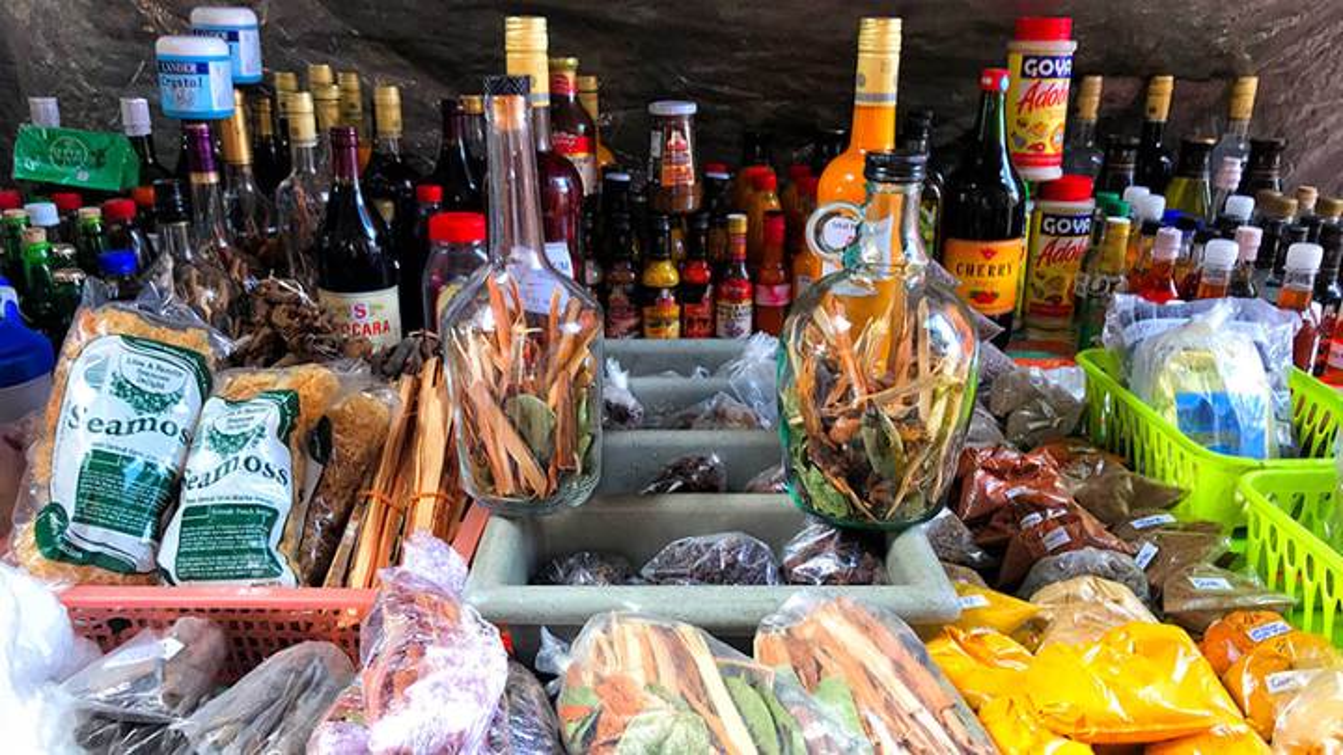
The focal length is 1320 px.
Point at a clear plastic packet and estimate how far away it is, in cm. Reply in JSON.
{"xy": [153, 673], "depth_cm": 73.9}
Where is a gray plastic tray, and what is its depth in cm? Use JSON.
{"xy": [672, 603], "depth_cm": 78.4}
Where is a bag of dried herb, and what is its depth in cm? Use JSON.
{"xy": [112, 439], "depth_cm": 84.8}
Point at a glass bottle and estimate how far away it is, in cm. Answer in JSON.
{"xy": [521, 342], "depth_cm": 86.8}
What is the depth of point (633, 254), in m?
1.260
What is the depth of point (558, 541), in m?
0.904
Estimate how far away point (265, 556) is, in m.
0.841
